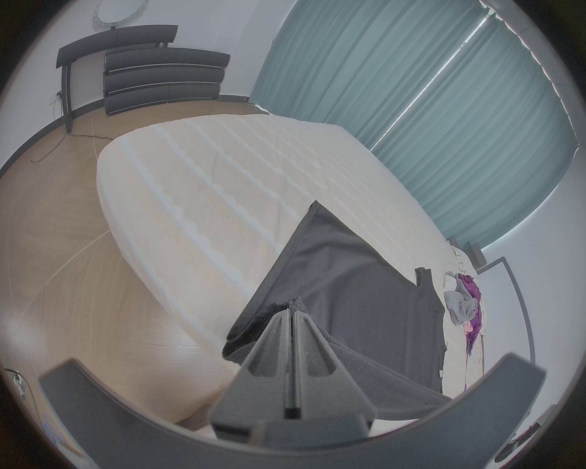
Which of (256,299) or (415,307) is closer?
(256,299)

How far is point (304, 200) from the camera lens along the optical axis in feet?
1.08

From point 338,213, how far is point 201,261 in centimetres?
29.6

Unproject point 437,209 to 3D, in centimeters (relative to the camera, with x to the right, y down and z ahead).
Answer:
(146.8, -25.7, 124.9)

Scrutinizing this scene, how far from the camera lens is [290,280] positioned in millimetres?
217

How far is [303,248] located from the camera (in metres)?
0.26

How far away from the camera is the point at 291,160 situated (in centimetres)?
40.1

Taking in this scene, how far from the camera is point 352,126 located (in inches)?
52.35

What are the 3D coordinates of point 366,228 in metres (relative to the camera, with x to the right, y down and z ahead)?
(0.194, -0.017, 0.394)

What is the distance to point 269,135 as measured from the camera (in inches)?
16.88

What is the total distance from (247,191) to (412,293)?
46.9cm

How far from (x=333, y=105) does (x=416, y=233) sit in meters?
1.49

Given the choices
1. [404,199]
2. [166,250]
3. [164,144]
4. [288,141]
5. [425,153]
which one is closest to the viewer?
[166,250]

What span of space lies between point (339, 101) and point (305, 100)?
38.8 cm

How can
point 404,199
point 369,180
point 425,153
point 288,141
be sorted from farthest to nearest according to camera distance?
point 425,153 → point 404,199 → point 369,180 → point 288,141

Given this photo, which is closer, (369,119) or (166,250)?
(166,250)

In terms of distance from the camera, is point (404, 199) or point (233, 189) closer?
point (233, 189)

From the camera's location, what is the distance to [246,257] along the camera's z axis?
20.7cm

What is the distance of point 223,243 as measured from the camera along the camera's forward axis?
20.1 cm

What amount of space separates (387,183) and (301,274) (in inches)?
33.90

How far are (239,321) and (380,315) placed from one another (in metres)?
0.25

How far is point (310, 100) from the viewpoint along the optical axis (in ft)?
4.56

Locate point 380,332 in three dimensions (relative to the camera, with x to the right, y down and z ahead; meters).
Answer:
(0.159, 0.177, 0.237)
